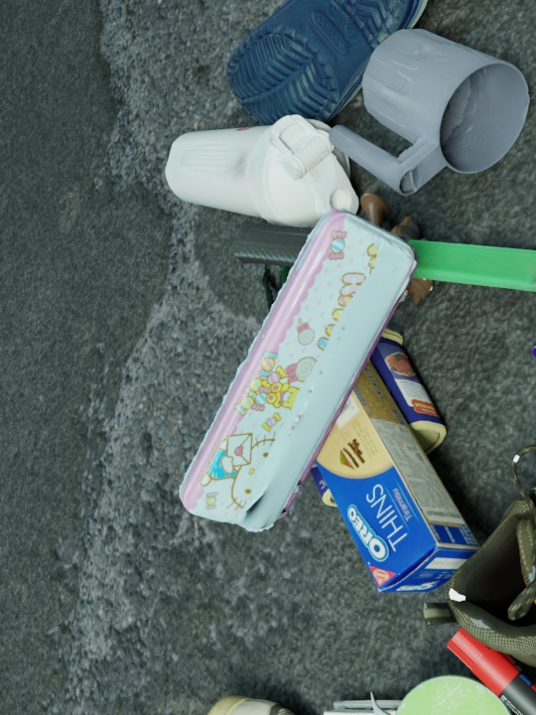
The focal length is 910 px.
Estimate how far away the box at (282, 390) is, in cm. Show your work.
Edges: (374, 227), (223, 523)
Real size across the view ~ 21.5 cm
Apparent size = sqrt((374 - 223)**2 + (523 - 227)**2) = 332 px
Distance from the camera = focal length * real size / apparent size = 910 * 21.5 / 332 = 58.9 cm
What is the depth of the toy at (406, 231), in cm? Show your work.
Edges: (365, 193), (427, 296)
Real size across the view ~ 9.5 cm
Apparent size = sqrt((427 - 365)**2 + (296 - 193)**2) = 120 px
Distance from the camera = focal length * real size / apparent size = 910 * 9.5 / 120 = 72.0 cm
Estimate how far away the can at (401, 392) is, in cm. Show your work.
Edges: (400, 333), (324, 503)
Real size across the view ~ 14.5 cm
Apparent size = sqrt((400 - 324)**2 + (503 - 333)**2) = 186 px
Distance from the camera = focal length * real size / apparent size = 910 * 14.5 / 186 = 70.9 cm
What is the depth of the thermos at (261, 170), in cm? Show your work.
Edges: (170, 189), (348, 159)
Real size across the view ~ 16.6 cm
Apparent size = sqrt((348 - 170)**2 + (189 - 159)**2) = 181 px
Distance from the camera = focal length * real size / apparent size = 910 * 16.6 / 181 = 83.5 cm
